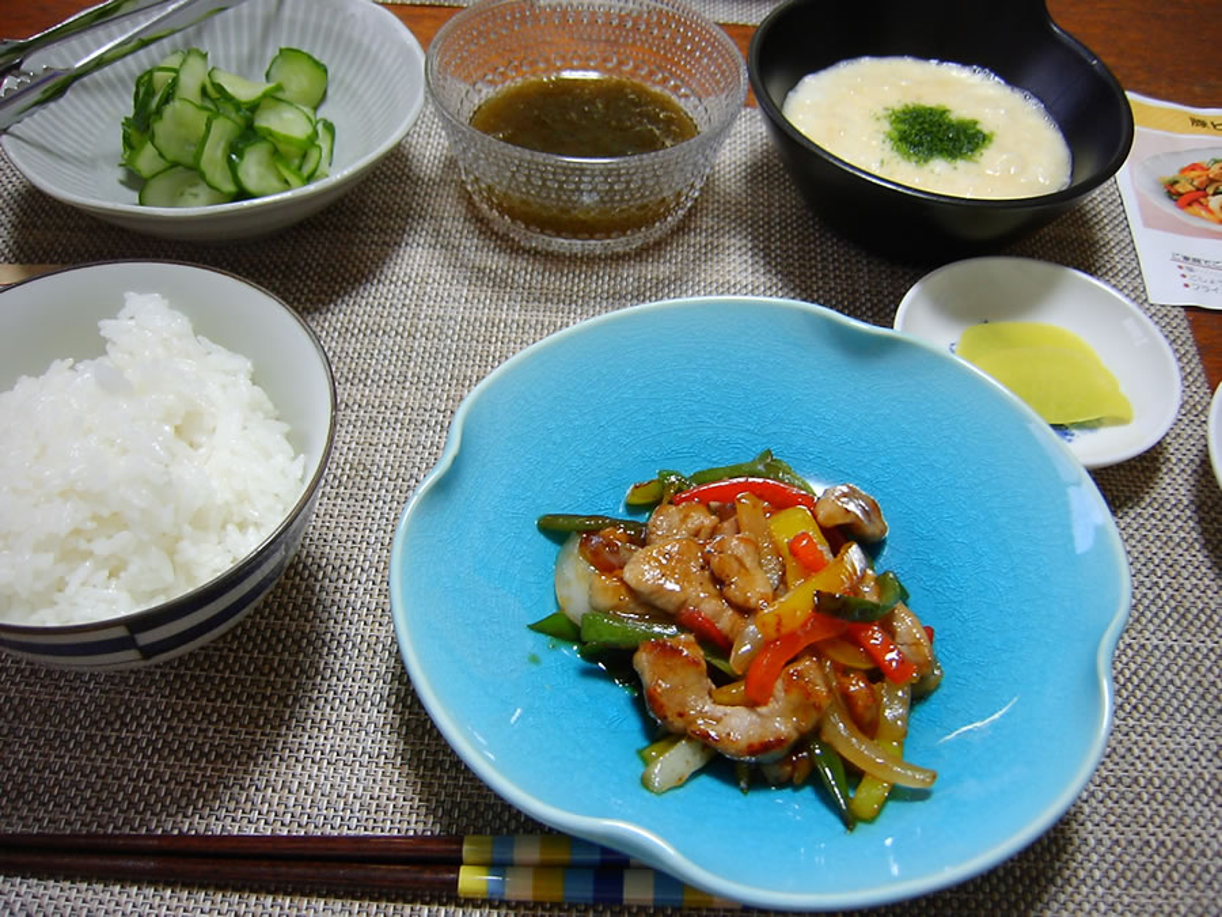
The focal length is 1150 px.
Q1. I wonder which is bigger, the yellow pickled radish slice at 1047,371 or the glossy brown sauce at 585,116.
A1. The glossy brown sauce.

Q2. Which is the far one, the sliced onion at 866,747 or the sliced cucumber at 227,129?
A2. The sliced cucumber.

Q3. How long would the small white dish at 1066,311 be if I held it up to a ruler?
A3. Roughly 9.9 centimeters.

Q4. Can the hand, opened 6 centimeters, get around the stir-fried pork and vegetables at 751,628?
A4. No.

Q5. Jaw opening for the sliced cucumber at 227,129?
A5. Roughly 7.5 centimeters.

